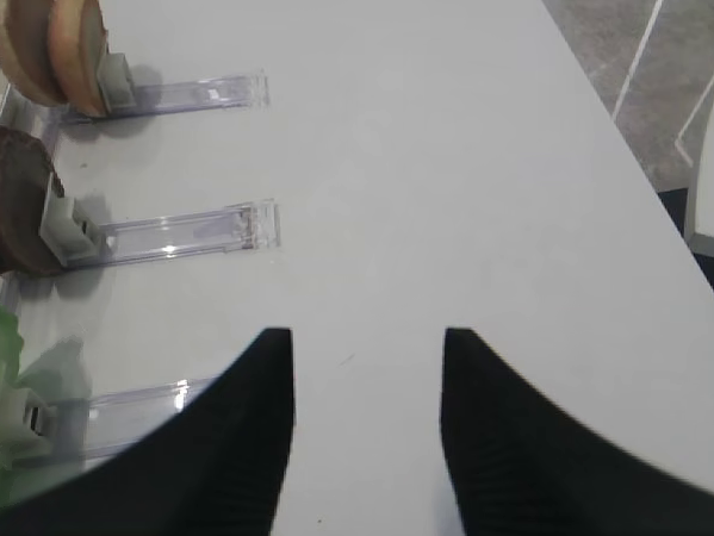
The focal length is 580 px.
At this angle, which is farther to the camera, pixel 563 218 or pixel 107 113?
pixel 107 113

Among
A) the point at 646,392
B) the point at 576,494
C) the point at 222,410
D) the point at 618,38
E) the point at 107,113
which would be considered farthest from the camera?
the point at 618,38

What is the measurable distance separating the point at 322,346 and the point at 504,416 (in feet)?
0.912

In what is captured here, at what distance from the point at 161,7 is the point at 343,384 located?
43.0 cm

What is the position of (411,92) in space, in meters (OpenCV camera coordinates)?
(0.046, -0.148, 0.485)

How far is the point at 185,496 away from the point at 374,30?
20.99 inches

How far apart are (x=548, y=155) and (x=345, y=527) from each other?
11.72 inches

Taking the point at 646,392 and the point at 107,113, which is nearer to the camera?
the point at 646,392

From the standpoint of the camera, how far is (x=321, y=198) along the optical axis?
1.387ft

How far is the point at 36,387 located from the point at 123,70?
0.250 metres

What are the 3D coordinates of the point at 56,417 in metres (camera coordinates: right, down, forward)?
(-0.168, 0.083, 0.335)

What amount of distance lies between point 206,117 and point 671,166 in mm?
1386

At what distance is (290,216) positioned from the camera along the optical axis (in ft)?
1.361

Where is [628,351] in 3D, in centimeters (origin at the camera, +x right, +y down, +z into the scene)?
(16.2, 5.0, 34.8)

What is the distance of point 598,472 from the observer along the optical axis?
0.223 feet

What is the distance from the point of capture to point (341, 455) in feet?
1.051

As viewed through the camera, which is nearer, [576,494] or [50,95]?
[576,494]

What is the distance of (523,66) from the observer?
498mm

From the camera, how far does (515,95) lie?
0.477 m

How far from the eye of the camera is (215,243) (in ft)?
1.321

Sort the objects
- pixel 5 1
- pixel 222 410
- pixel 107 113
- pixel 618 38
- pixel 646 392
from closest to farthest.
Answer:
pixel 222 410, pixel 646 392, pixel 5 1, pixel 107 113, pixel 618 38

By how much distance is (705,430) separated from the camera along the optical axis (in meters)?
0.321

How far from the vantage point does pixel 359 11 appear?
55.2cm
